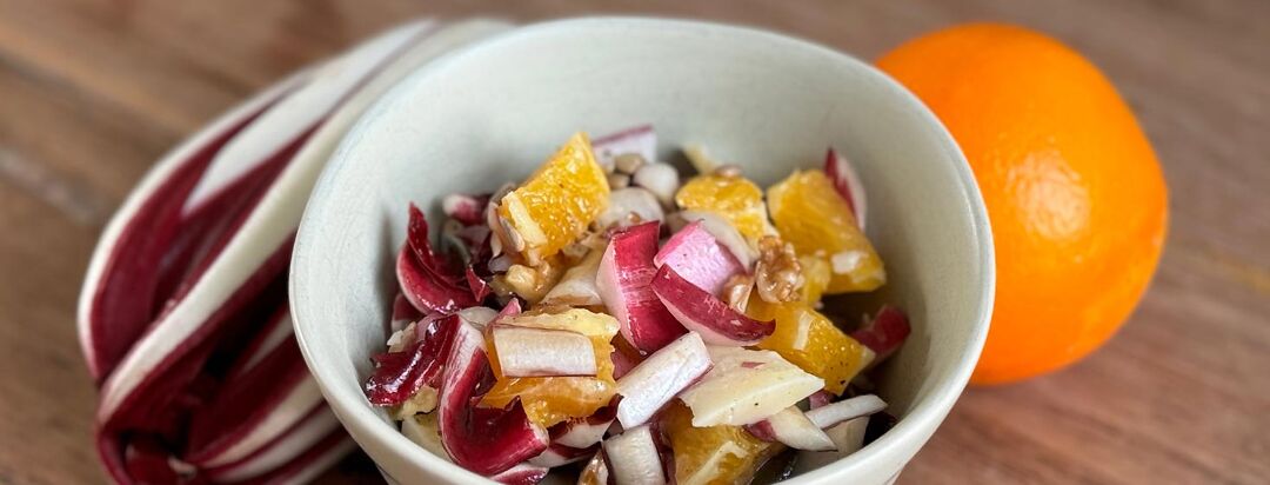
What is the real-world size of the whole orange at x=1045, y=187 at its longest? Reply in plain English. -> About 72 mm, I think.
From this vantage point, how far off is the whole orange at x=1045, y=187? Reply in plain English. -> Approximately 379 mm.
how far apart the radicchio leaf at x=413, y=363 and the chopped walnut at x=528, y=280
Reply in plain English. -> About 28 mm.
